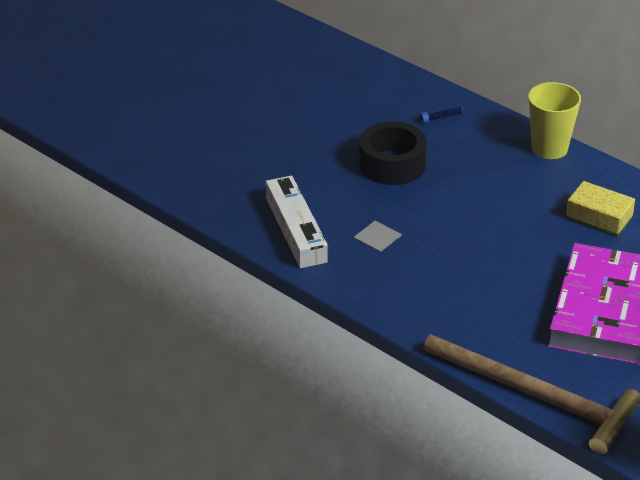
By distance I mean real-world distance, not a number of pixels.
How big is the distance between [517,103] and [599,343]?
0.998 meters

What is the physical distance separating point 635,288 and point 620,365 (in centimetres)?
13.4

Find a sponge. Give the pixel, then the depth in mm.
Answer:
(600, 209), 2570 mm

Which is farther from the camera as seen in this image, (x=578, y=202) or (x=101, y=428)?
(x=101, y=428)

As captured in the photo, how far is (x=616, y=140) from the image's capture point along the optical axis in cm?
314.6

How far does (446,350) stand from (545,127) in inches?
19.94

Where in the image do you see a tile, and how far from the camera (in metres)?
(377,236), 2.582 metres

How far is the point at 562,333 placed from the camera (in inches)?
93.39

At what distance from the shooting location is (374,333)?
7.940 feet

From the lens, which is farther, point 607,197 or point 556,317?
point 607,197

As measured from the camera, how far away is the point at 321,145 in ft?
9.084

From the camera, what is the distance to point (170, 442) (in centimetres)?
349.6

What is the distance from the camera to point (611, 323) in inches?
93.64

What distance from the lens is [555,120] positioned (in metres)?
2.674

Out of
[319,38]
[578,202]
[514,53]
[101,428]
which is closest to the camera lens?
[578,202]

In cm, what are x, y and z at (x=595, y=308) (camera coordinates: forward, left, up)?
(240.3, -39.3, -9.8)

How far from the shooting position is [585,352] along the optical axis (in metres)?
2.382

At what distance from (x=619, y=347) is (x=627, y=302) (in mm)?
85

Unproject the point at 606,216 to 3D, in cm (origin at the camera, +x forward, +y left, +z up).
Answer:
(256.7, -43.7, 3.6)
